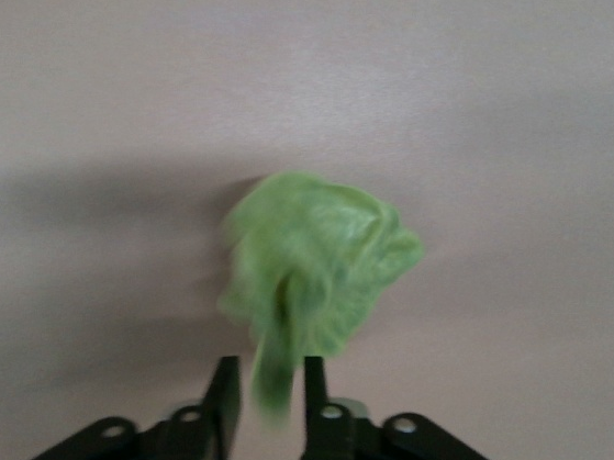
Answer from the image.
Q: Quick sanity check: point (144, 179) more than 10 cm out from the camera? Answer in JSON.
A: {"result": true}
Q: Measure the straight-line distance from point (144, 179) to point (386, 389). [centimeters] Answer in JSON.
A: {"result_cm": 17.2}
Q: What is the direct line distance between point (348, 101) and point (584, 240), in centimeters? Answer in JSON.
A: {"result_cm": 15.5}
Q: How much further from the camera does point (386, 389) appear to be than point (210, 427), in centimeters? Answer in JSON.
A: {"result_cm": 12.6}
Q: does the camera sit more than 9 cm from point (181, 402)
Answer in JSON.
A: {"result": true}
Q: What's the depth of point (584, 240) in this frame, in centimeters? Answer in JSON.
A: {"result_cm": 23.9}
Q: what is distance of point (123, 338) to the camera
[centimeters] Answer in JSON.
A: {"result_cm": 21.6}
